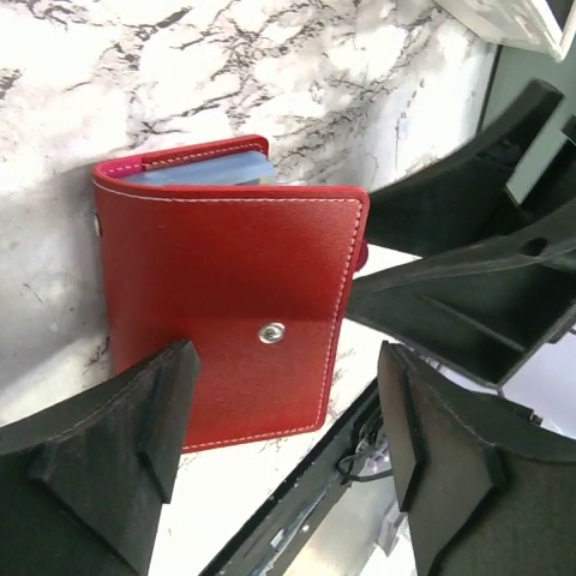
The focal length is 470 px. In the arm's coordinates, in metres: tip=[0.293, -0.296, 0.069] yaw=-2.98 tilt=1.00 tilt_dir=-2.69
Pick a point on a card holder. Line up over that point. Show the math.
Card holder: at (239, 270)
Going straight down, the gripper lands at: (255, 339)
Gap right in the picture: about -0.001 m
Gap up in the picture: about 0.025 m
Picture right, in the arm's axes = (cos(yaw), sin(yaw)) = (cos(-2.98), sin(-2.98)) = (-0.987, -0.161)
Picture up, in the arm's axes = (-sin(yaw), cos(yaw)) = (0.161, -0.987)
Move = gap right * picture right + gap up * picture up = -0.001 * (-0.987, -0.161) + 0.025 * (0.161, -0.987) = (0.005, -0.025) m
New position = tip + move = (0.293, -0.296) + (0.005, -0.025) = (0.298, -0.321) m
Distance to move = sqrt(0.005^2 + (-0.025)^2) = 0.025 m
Lined up before the move (within 0.02 m)? 0.025 >= 0.02, so no
